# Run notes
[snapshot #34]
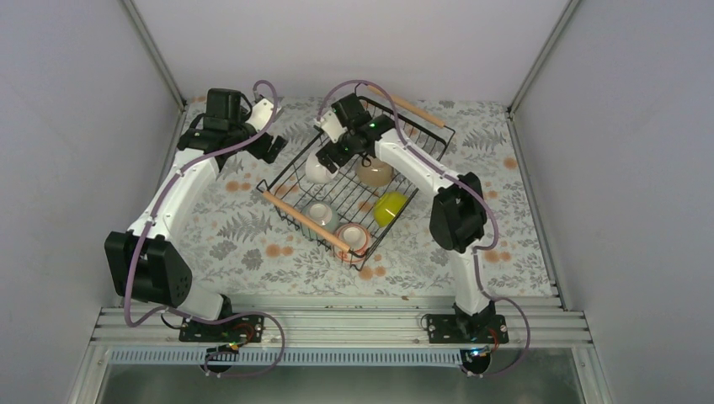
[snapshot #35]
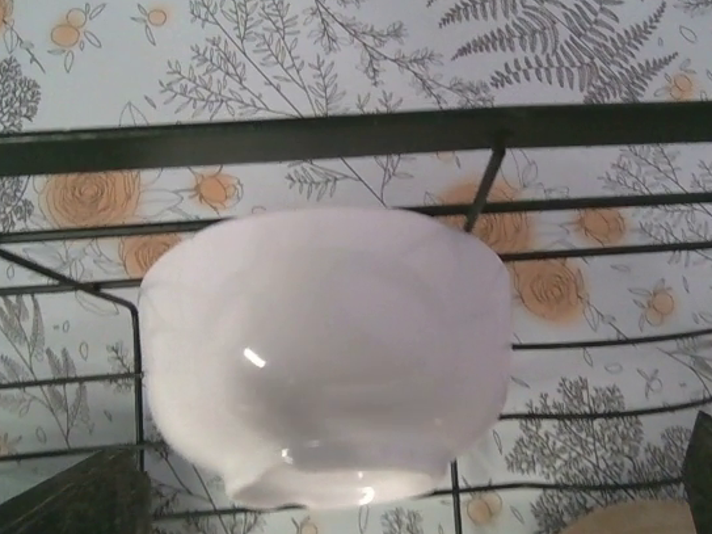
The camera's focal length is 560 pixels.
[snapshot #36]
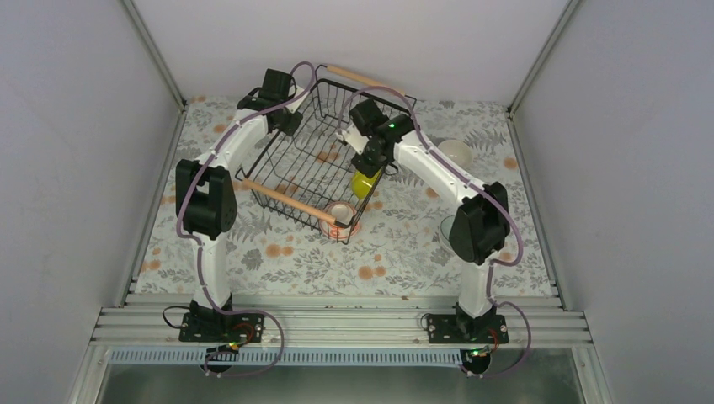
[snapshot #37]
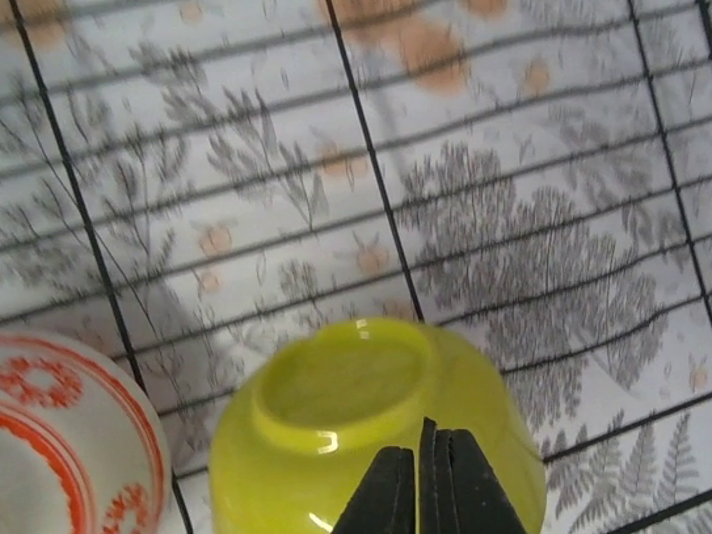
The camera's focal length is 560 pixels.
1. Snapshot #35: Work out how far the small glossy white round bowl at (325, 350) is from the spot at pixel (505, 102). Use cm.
approx. 18.4 cm
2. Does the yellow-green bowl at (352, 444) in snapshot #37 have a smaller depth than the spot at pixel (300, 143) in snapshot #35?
no
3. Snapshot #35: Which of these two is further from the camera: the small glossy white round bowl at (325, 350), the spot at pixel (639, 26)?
the spot at pixel (639, 26)
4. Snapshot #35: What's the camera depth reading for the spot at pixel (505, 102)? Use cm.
approx. 26.1 cm
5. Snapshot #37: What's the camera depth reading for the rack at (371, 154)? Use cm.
approx. 25.8 cm
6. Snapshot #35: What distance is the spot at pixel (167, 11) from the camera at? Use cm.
approx. 27.4 cm
